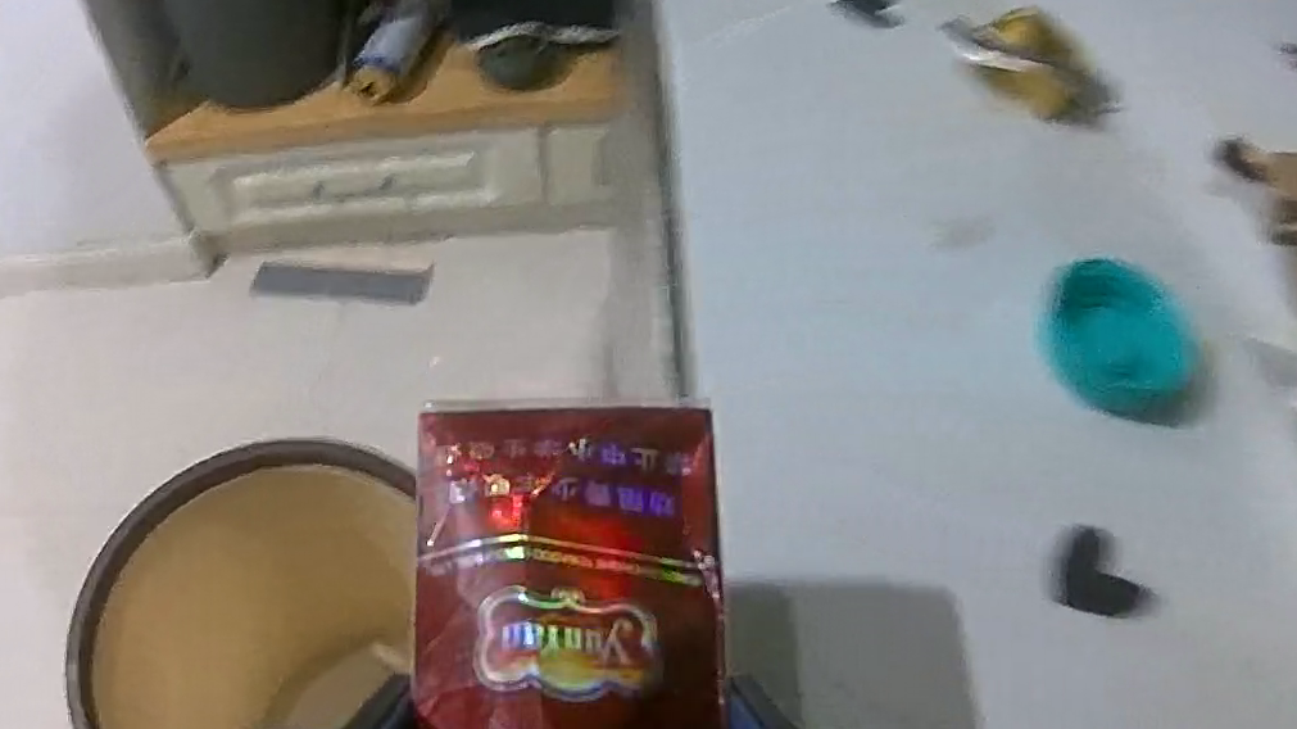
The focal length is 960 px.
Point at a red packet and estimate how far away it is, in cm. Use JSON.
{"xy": [570, 588], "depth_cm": 13.9}
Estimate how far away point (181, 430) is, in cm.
115.2
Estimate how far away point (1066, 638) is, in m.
0.224
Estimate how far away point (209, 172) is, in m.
1.132
